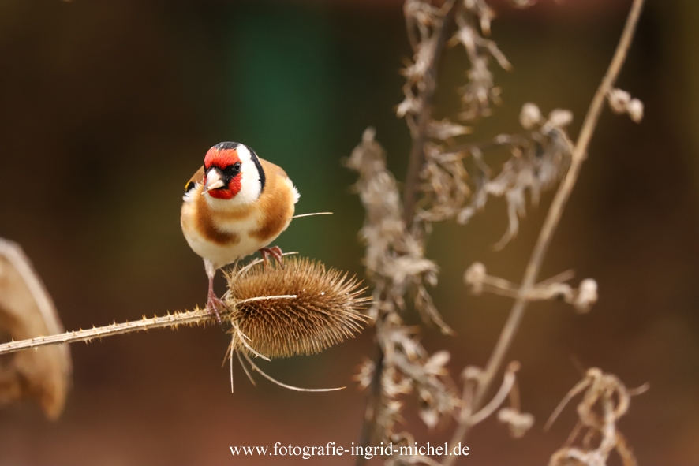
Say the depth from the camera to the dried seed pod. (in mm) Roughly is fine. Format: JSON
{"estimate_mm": 377}

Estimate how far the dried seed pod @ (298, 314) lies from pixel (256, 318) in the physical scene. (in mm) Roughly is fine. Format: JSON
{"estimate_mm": 19}

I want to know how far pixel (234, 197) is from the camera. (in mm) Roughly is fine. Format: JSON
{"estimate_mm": 368}

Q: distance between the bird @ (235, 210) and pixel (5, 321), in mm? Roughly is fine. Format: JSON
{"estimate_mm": 206}

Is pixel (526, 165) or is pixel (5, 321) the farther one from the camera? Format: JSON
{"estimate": "pixel (5, 321)"}

